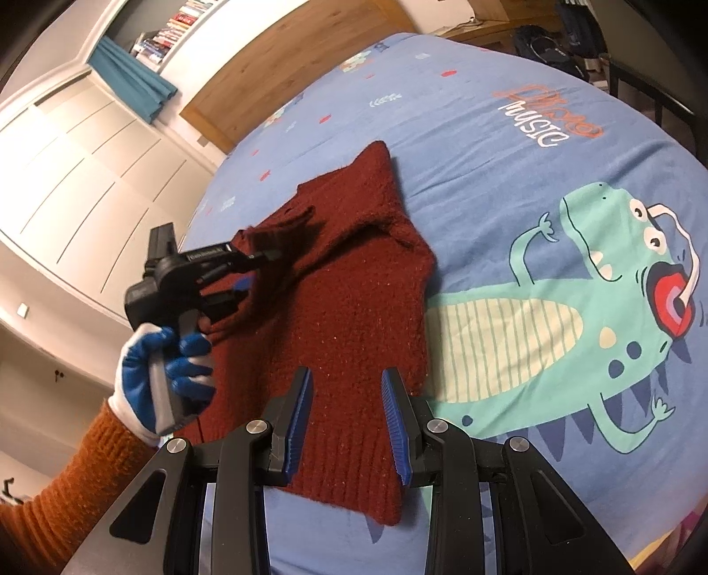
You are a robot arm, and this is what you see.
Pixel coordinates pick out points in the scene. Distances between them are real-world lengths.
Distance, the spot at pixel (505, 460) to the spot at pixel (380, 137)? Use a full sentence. Taking depth into account, the spot at pixel (505, 460) and the spot at pixel (380, 137) are 48.9 centimetres apart.
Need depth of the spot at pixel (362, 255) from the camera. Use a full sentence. The camera is separated from the spot at pixel (362, 255) by 27.7 centimetres.
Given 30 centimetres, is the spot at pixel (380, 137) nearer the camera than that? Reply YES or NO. NO
